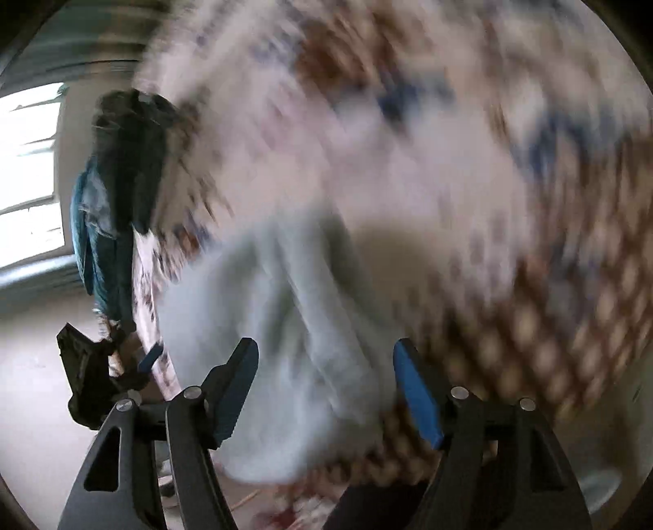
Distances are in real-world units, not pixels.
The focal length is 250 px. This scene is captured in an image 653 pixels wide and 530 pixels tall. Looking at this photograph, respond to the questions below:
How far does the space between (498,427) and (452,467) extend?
0.029 metres

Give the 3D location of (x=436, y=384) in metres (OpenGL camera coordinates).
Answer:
(0.039, -0.037, -0.075)

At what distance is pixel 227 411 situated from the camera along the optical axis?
73 millimetres

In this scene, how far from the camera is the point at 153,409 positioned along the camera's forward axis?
61mm

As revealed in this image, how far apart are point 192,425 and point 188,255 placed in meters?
0.465

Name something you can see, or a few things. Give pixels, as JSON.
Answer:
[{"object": "pants", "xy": [285, 347]}]

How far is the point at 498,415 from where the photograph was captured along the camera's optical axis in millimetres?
58

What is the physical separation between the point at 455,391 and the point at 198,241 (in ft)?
1.461

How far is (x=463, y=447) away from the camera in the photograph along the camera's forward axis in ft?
0.151

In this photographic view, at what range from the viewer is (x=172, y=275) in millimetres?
537

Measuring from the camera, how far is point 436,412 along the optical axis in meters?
0.062

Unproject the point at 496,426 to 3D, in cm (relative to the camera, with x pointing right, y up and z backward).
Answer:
(5.5, -4.8, -5.5)

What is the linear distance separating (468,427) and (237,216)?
13.17 inches

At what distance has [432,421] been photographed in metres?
0.062

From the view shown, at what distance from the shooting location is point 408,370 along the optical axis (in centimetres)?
9.2
